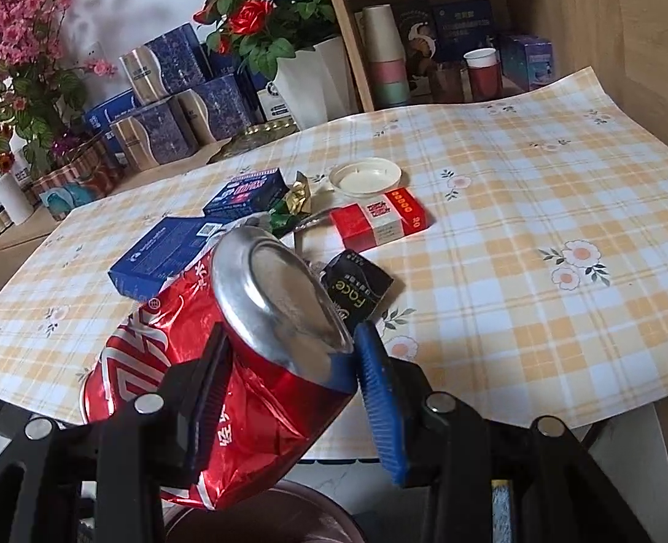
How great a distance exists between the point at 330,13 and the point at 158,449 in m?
0.680

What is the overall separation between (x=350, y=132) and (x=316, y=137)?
2.47 inches

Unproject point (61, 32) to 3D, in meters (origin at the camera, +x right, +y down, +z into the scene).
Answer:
(-0.900, -0.794, 0.828)

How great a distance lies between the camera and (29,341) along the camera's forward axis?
15.67 inches

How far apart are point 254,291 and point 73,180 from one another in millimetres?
976

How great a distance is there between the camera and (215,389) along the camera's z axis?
0.091 meters

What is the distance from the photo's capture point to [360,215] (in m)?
0.387

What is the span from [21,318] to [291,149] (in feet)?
1.816

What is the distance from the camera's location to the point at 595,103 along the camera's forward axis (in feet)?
1.669

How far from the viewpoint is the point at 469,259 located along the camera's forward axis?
0.330m

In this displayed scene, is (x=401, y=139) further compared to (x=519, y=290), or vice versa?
(x=401, y=139)

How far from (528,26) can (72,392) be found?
3.450ft

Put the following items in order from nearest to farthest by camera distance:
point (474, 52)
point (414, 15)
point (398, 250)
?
point (398, 250), point (474, 52), point (414, 15)

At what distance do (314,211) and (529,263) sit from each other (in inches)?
10.28

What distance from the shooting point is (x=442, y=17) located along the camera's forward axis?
71.5 centimetres

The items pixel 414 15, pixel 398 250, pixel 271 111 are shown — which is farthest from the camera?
pixel 271 111

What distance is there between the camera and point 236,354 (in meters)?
0.107

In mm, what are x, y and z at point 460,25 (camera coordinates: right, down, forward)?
(318, -571, 725)

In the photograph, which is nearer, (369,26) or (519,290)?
(519,290)

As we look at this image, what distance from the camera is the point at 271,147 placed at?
2.216ft

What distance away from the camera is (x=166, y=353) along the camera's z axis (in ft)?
0.455

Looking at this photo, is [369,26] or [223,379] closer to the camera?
[223,379]

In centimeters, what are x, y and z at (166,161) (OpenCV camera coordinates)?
(-44.8, -29.4, 91.6)
